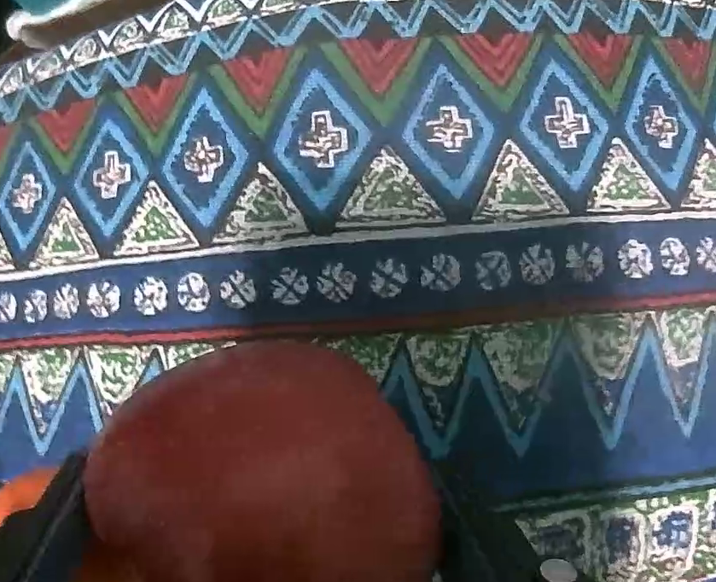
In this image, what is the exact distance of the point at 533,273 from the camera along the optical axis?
140 millimetres

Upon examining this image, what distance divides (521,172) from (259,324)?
0.283ft

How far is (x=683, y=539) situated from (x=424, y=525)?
0.09 meters

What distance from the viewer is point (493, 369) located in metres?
0.14

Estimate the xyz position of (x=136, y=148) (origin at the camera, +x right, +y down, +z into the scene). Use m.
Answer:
(-0.069, -0.047, 0.154)

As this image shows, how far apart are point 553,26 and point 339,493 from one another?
0.15m

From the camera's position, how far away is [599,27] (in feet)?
0.46

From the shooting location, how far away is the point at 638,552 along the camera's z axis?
117mm

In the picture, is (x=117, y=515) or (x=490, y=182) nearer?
(x=117, y=515)

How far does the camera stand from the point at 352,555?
76mm

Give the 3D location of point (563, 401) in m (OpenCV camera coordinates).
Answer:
(0.056, 0.028, 0.132)

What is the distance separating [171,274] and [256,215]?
3.1cm

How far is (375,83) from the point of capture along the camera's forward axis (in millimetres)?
146

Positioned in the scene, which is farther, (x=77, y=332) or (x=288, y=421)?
(x=77, y=332)

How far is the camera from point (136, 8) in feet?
0.93

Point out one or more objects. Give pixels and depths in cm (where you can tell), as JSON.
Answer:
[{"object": "dark red apple", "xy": [266, 521], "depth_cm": 7.3}, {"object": "small orange", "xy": [19, 504]}]

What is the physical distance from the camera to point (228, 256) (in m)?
0.15
